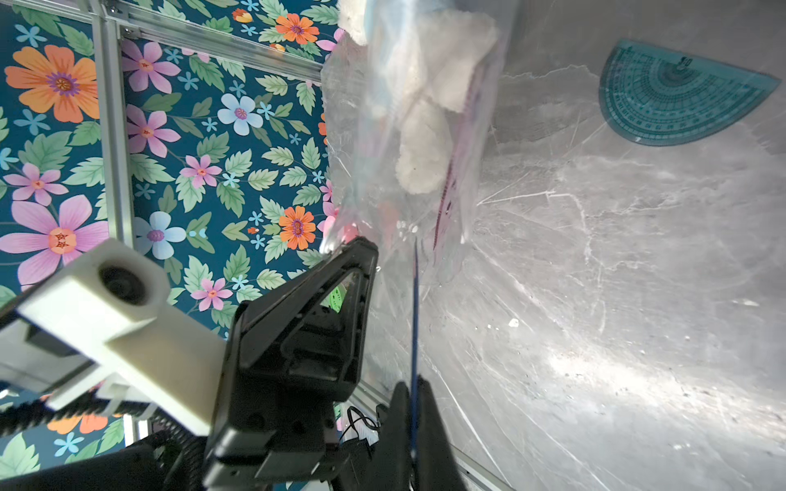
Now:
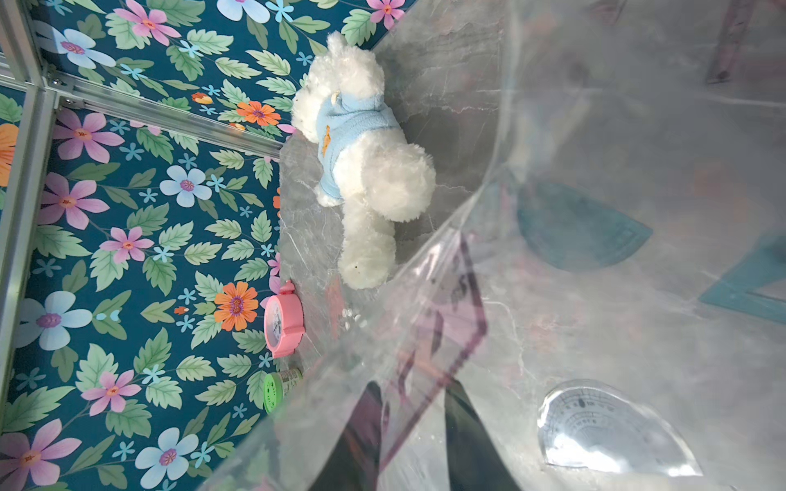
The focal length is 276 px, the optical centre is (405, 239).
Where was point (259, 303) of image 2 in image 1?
[316, 226]
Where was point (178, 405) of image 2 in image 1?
hidden
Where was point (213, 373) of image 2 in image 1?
[285, 284]
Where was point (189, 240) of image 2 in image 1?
[250, 167]
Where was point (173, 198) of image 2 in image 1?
[231, 126]
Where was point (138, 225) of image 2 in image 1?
[206, 153]
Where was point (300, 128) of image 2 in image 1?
[347, 28]
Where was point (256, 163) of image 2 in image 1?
[299, 88]
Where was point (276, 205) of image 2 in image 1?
[322, 131]
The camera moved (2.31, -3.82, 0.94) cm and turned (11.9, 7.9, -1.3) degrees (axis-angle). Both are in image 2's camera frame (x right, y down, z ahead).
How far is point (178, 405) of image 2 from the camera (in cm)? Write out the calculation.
Same point in image 1: hidden, so can't triangulate
Estimated depth ≈ 55.4 cm
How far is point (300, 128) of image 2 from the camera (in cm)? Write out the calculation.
Same point in image 1: (347, 28)
Lens distortion: small, but non-square pixels can throw off triangulation
Estimated depth ≈ 37.8 cm
